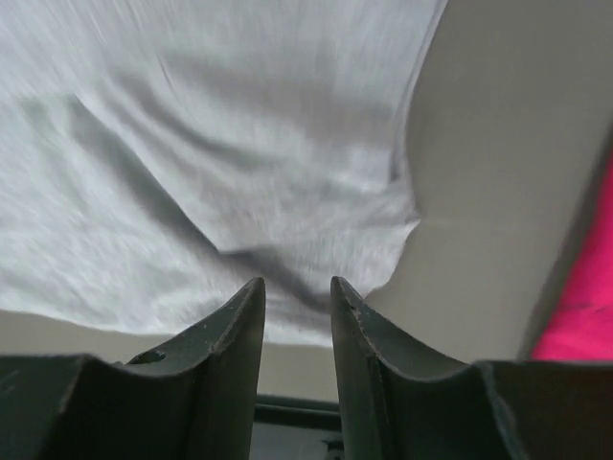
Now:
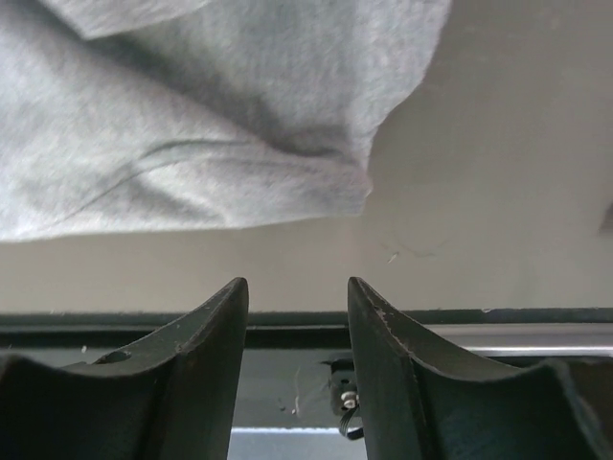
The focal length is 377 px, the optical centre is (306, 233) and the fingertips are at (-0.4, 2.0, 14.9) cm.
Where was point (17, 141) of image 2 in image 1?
[166, 287]
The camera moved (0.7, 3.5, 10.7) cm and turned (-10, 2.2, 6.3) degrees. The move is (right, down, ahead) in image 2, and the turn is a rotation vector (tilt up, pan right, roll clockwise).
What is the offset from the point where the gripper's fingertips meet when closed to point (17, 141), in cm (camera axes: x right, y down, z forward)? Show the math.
In image 1: (166, 287)
Lens distortion: small
With the camera's turn undone = (166, 287) rotated by (10, -2.2, -6.3) degrees = (154, 237)
Parallax in x = 154 - 17 = 137 px
Pixels from centre = 154 - 306 = -152 px
Depth = (focal length * move right - pixels from centre * move ahead) / parallax = (377 * 0.7 - (-152) * 10.7) / 137 = (263.9 - (-1626.4)) / 137 = 1890.3 / 137 = 13.8 cm
Right of the camera = (x - centre x) * depth / focal length = (17 - 306) * 13.8 / 377 = -10.6 cm
Down from the camera = (y - centre y) * depth / focal length = (141 - 233) * 13.8 / 377 = -3.4 cm
Offset = (right, down, depth) - fingertips = (-10.6, -3.4, 13.8) - (-0.4, 2.0, 14.9) = (-10.2, -5.4, -1.1) cm
If I closed now, would that point be between the fingertips? no
